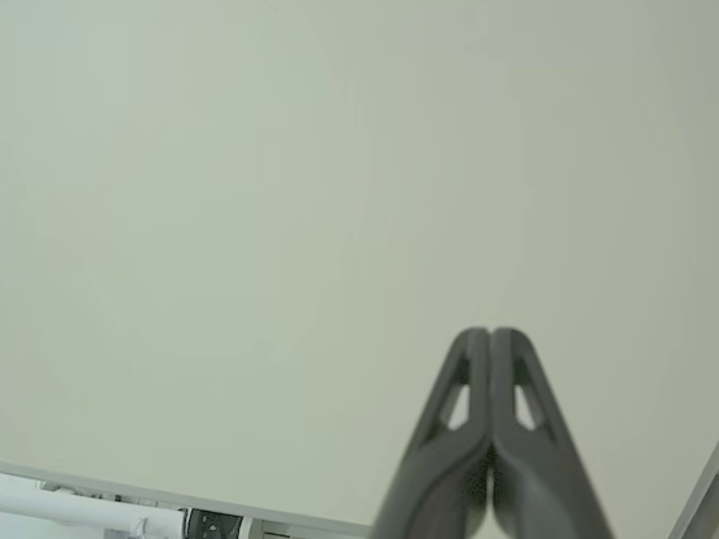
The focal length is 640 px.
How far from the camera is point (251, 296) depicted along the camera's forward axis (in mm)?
843

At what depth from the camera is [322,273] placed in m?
0.812

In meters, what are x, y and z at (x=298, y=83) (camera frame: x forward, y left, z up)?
(0.713, 0.061, 0.196)

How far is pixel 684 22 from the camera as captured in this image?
607 millimetres

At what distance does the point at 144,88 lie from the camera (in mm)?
748

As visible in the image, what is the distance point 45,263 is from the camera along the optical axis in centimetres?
87.0

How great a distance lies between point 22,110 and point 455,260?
50.2 centimetres

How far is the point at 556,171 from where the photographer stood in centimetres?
70.0

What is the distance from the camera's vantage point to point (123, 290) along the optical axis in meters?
0.871

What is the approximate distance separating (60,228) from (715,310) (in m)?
0.812

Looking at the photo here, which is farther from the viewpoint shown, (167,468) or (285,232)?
(167,468)

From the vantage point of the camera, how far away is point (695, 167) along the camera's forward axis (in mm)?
665

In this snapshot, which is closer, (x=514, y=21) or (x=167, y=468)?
(x=514, y=21)

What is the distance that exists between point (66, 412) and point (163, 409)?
0.467 feet

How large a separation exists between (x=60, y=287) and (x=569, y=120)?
66.0 centimetres

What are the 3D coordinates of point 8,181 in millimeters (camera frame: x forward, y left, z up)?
(826, 396, 99)

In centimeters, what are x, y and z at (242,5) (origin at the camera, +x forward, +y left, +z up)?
(69.0, 11.3, 26.4)

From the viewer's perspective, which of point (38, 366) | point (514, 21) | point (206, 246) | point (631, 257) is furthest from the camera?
point (38, 366)

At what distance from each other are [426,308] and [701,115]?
1.301ft

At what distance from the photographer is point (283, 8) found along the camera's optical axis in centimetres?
68.3

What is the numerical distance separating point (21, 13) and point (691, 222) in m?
0.753

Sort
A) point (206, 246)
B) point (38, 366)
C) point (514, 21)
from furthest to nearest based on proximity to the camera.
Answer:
point (38, 366)
point (206, 246)
point (514, 21)
